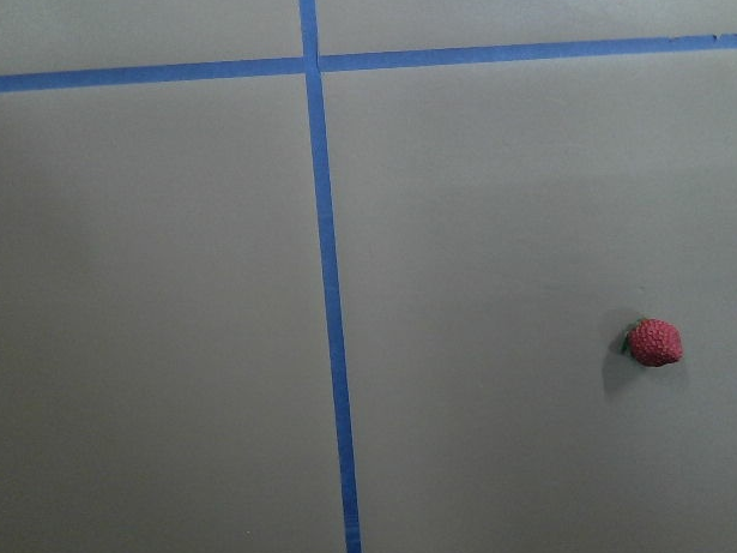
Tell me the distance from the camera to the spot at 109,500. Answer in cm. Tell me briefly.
35.2 centimeters.
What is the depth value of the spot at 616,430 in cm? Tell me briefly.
The camera is 37.8 centimeters from the spot at 616,430.
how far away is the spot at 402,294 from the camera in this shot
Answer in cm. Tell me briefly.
The camera is 35.9 centimeters from the spot at 402,294.
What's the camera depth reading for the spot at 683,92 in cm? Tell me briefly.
About 36.5 centimeters.
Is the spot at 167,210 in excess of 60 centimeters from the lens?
no
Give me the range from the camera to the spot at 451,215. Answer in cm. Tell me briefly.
Close to 35.8 centimeters.
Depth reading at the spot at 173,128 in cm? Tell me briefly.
I'd say 33.9 centimeters.
